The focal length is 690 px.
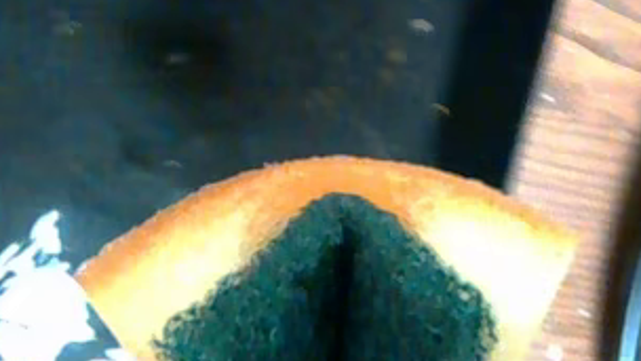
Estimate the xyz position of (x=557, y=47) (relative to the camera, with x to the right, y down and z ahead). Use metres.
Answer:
(0.076, -0.042, 0.215)

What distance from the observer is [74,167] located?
0.625 feet

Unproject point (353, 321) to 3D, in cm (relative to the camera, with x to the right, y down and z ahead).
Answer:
(0.3, 1.4, 6.8)

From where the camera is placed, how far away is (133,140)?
19.2cm

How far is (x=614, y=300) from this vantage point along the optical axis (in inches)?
9.41

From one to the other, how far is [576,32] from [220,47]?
112 mm

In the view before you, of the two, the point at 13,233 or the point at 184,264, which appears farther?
the point at 13,233

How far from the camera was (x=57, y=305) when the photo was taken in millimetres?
197

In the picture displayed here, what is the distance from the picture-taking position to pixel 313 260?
0.069 m

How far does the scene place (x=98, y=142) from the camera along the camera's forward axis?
7.49 inches

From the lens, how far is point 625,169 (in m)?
0.229

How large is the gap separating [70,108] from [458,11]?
113mm

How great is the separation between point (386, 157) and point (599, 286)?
3.72 inches

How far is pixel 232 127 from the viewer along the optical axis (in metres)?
0.197

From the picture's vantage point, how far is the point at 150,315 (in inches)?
2.71

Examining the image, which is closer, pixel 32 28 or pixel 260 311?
pixel 260 311

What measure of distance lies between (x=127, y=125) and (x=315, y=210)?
0.131 meters

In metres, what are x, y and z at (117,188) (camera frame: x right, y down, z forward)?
(-0.056, 0.002, 0.194)

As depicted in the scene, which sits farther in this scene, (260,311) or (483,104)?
(483,104)

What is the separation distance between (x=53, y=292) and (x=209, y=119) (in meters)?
0.066

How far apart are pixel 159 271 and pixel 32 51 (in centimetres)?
13.3
